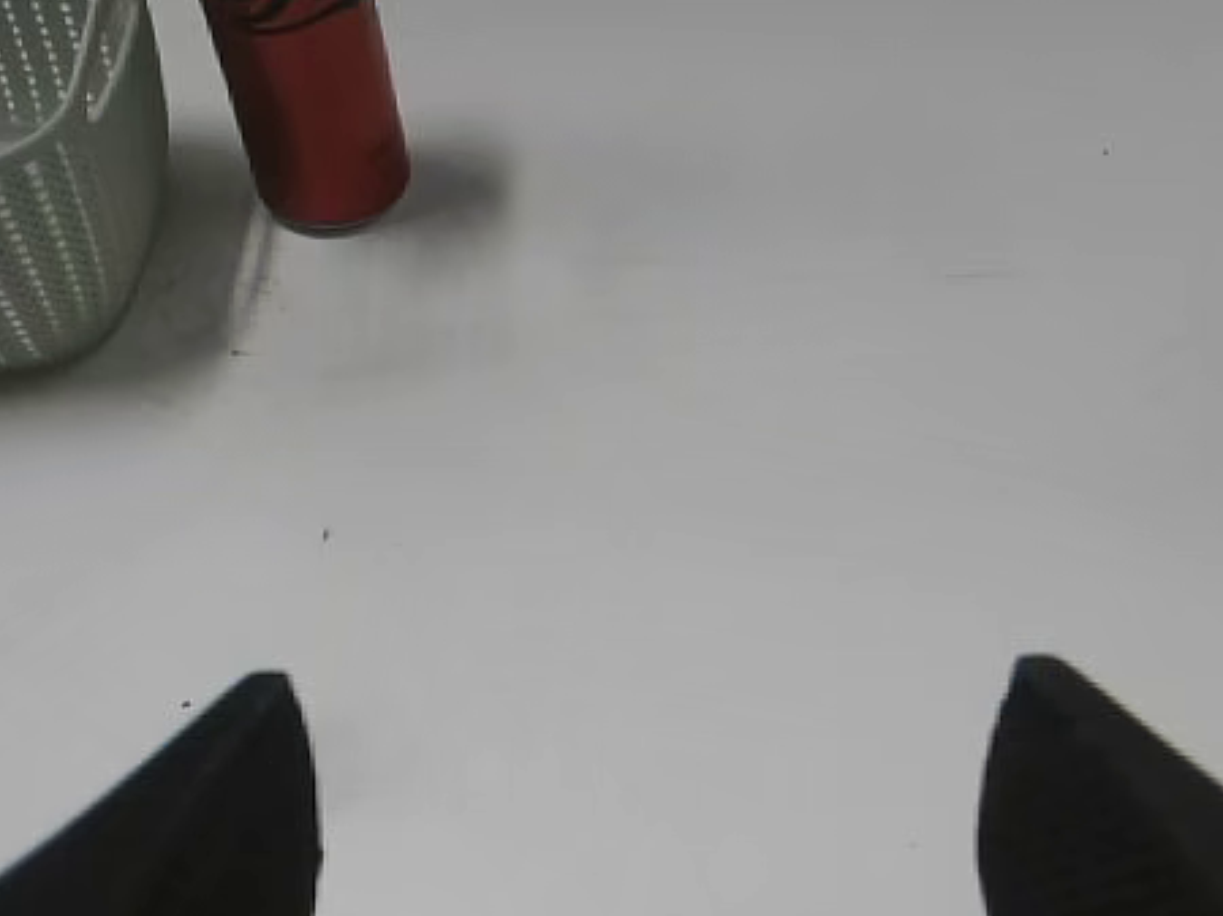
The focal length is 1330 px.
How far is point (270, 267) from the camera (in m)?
0.511
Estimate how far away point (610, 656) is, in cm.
38.9
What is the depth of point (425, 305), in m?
0.495
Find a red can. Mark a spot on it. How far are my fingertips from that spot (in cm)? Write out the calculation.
Where the fingertips would meet: at (656, 776), depth: about 12.1 cm
Red can: at (297, 55), depth: about 46.9 cm
Forward = object depth - fingertip depth = 46.9 - 12.1 = 34.8 cm
Right of the fingertips: about -12.9 cm
Down from the fingertips: about -18.0 cm
Total distance = sqrt(forward^2 + right^2 + down^2) = sqrt(34.8^2 + (-12.9)^2 + (-18.0)^2) = 41.2 cm
